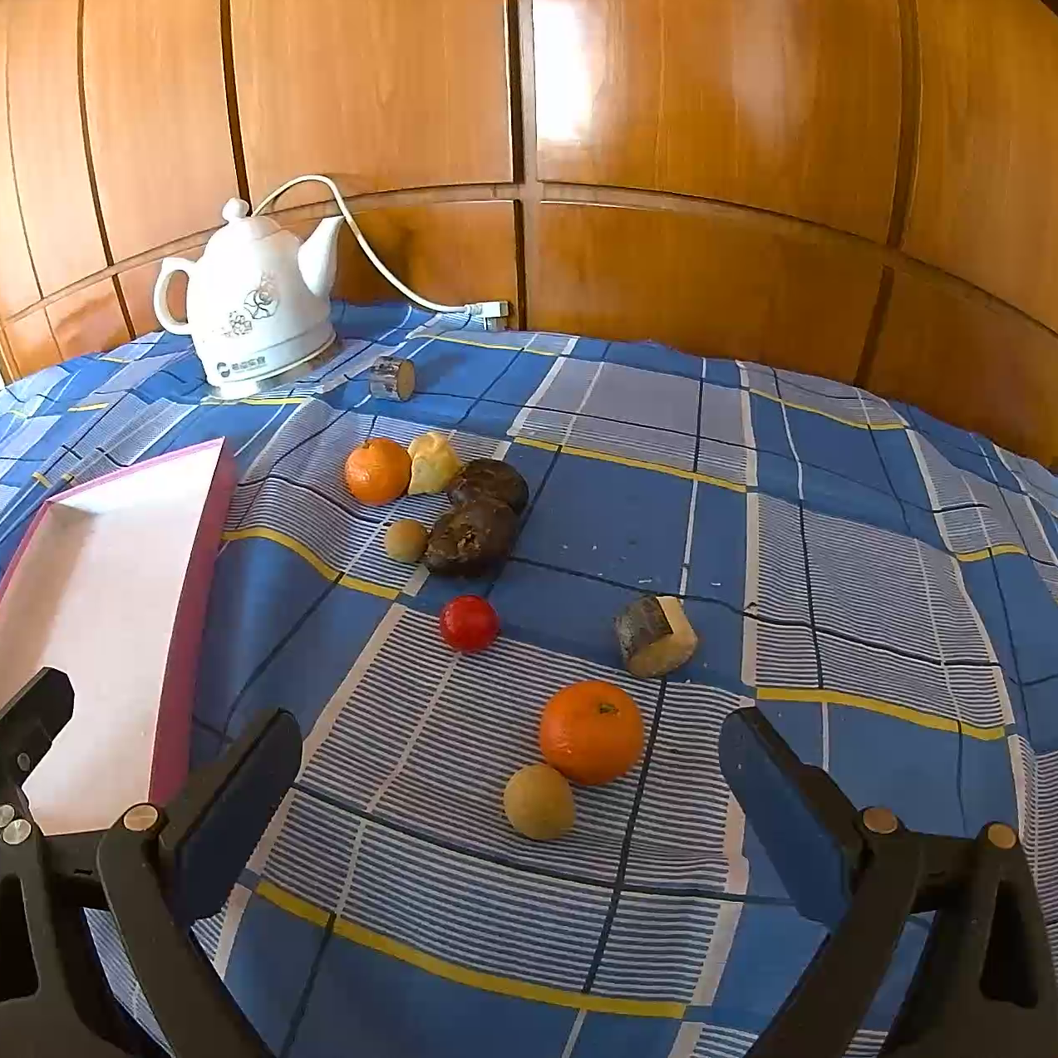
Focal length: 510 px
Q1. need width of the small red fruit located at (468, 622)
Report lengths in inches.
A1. 1.0 in.

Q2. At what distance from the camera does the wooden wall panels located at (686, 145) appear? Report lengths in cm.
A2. 34.1 cm.

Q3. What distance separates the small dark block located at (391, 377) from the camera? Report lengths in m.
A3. 0.376 m.

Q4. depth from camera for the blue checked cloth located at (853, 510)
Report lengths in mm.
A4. 297 mm.

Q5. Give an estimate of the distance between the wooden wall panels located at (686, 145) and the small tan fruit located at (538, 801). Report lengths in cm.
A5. 52.8 cm.

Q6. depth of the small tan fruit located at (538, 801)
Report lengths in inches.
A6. 6.3 in.

